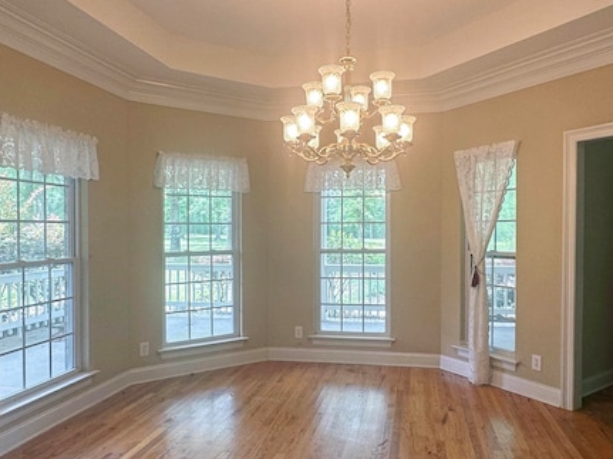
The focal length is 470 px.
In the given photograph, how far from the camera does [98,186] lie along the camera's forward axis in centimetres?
416

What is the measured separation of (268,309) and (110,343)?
1.65 meters

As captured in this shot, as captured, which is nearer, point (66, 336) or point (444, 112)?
point (66, 336)

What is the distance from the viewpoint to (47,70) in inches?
143

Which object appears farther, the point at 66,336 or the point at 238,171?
the point at 238,171

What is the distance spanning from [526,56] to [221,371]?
13.4 feet

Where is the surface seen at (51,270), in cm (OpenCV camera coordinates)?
(-196, 32, 380)

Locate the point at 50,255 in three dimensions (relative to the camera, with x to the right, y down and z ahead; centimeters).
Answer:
(-195, 20, 376)

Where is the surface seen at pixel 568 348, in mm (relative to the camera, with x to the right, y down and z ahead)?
(2119, 966, 3684)

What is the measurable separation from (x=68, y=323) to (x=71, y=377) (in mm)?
432

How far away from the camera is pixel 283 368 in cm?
497

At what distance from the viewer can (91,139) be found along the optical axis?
403 centimetres

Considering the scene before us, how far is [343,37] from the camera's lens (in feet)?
14.0

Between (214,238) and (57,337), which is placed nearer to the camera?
(57,337)

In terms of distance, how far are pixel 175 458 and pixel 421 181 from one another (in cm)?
336

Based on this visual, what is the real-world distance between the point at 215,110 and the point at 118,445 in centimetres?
319

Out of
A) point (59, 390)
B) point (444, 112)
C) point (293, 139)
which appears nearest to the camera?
point (293, 139)

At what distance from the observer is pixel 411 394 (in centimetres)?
412

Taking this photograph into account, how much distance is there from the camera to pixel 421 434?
3308 millimetres

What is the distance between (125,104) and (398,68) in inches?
102

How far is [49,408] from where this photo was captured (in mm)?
3634

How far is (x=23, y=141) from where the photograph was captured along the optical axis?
3.34 meters

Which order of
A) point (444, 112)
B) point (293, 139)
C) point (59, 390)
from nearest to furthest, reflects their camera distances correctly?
point (293, 139) < point (59, 390) < point (444, 112)
